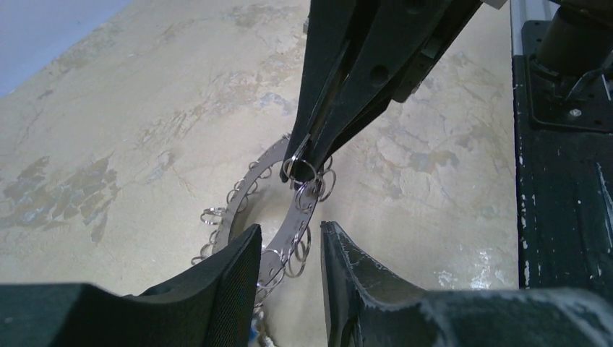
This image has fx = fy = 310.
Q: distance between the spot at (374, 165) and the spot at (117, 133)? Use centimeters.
32.3

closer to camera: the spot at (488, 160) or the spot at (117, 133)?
spot at (488, 160)

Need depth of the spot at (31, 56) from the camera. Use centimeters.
53.1

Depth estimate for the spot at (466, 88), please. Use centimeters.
36.6

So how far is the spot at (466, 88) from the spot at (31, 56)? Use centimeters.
69.5

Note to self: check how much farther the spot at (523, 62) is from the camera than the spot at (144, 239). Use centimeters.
8.1

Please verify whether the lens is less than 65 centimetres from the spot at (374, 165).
Yes.

